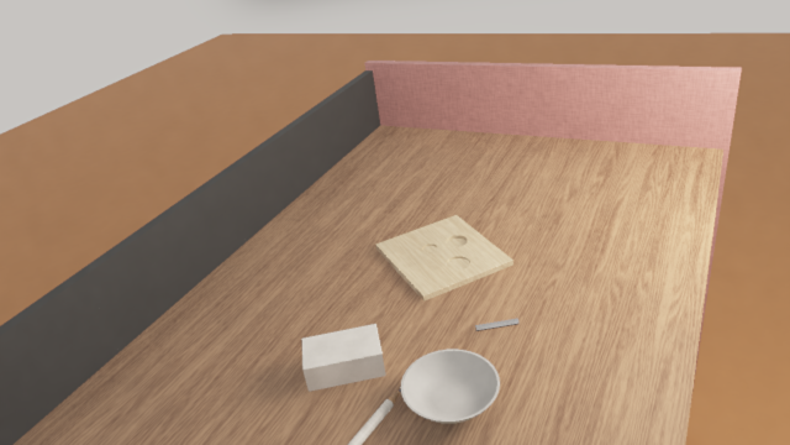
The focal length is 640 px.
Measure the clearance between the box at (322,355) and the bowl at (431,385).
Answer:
4.0cm.
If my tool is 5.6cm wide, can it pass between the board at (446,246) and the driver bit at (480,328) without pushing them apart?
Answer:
Yes.
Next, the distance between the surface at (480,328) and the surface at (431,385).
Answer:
12.9cm.
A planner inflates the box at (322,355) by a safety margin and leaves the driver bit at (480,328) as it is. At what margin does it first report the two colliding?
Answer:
14.2cm.
